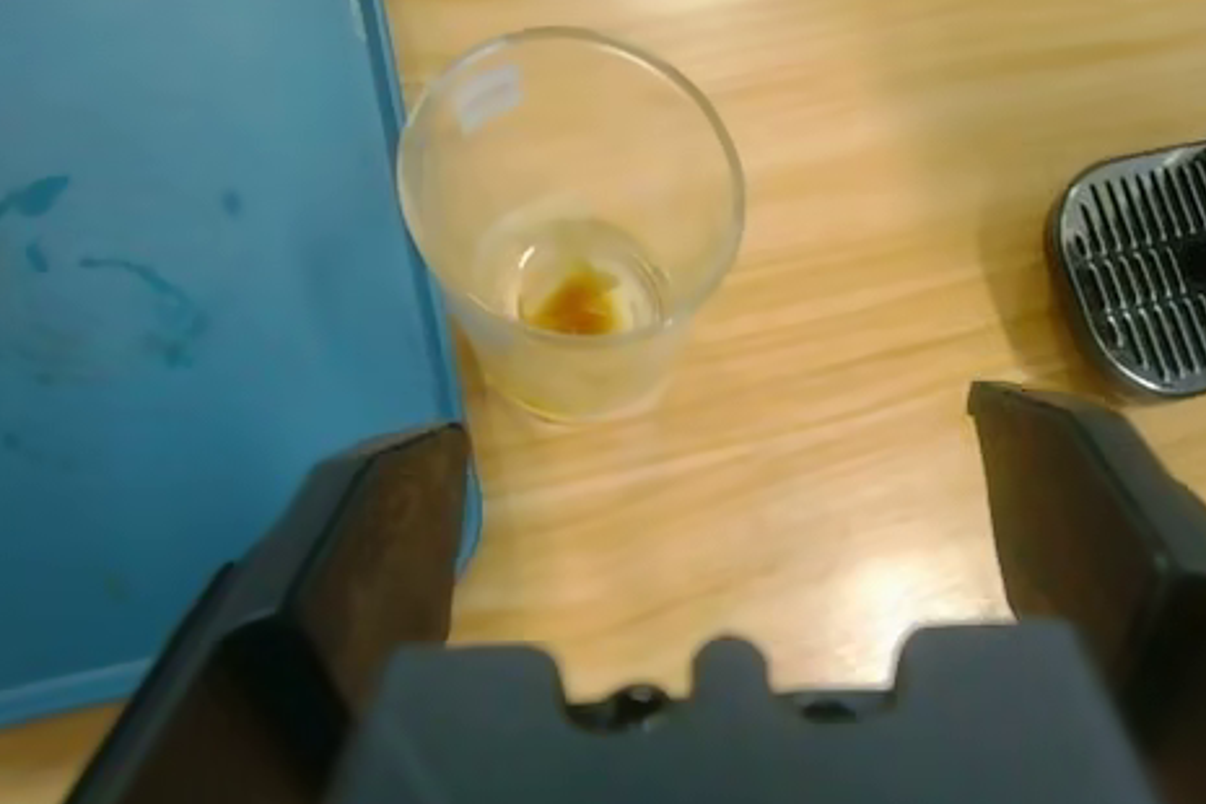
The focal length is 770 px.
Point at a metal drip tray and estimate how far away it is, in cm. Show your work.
Pixel: (1170, 271)
Opposite edges: (1121, 160), (1201, 390)
Size in the image = sqrt((1201 - 1121)**2 + (390 - 160)**2) = 244 px
Real size ~ 8.2 cm
Depth = focal length * real size / size in the image = 770 * 8.2 / 244 = 25.9 cm
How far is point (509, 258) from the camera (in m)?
0.24
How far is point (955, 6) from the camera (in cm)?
29.0
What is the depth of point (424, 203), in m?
0.17
